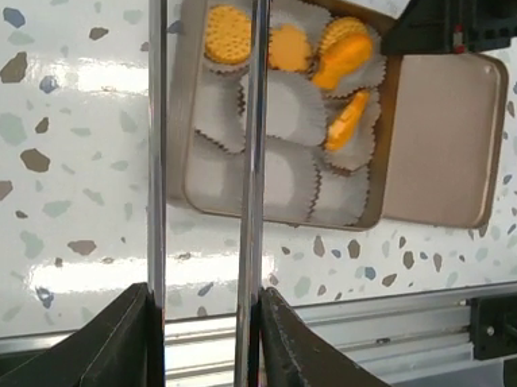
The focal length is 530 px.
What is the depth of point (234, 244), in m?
0.457
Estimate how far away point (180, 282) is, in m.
0.440
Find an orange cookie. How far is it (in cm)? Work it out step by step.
Pixel: (228, 24)
Endpoints: (228, 6), (228, 64)
Apparent size = 64 - 6 = 58 px
Real size ≈ 4.7 cm
Distance from the camera = focal length × real size / apparent size = 530 × 4.7 / 58 = 42.9 cm
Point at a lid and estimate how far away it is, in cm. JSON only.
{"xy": [450, 103], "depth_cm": 54.7}
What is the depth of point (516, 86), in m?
0.590
